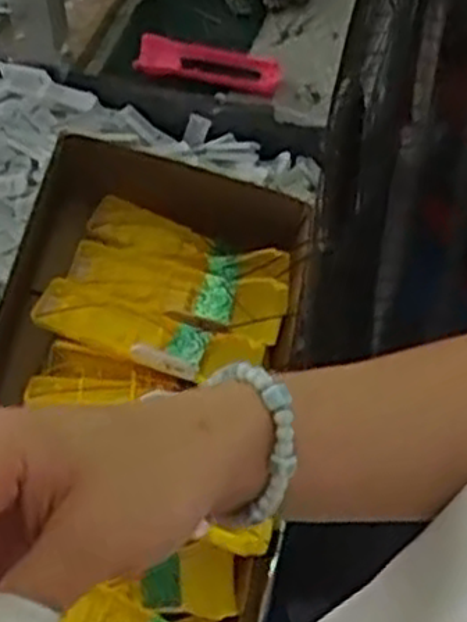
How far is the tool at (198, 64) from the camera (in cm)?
107.0
